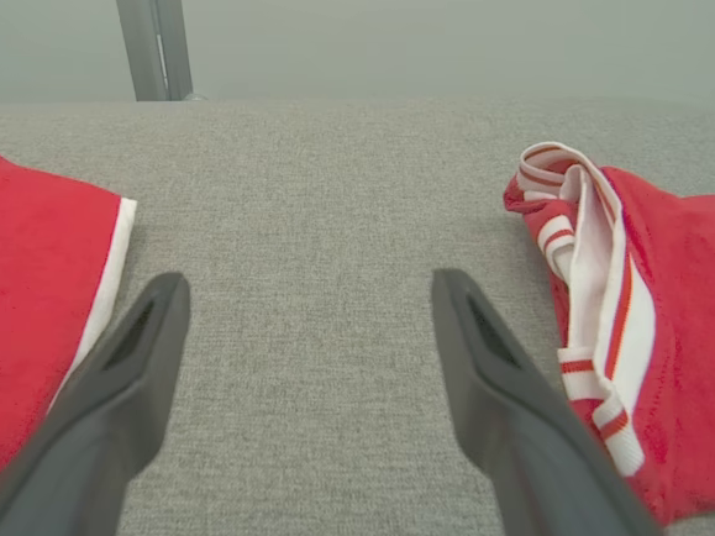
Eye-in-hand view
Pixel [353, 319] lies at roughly 24 cm from the camera.
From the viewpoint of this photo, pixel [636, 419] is 19 cm away.
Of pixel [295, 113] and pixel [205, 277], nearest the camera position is pixel [205, 277].
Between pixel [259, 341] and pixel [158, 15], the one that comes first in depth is pixel [259, 341].
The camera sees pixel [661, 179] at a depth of 35 cm.
